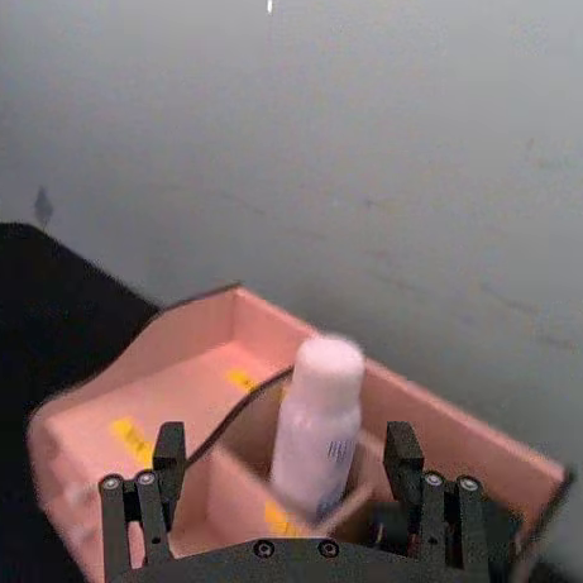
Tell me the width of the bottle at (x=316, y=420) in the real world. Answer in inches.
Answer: 1.7in.
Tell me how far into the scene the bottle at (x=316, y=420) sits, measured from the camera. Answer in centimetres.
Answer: 25.4cm.
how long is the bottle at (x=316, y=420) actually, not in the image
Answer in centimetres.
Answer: 10.0cm.
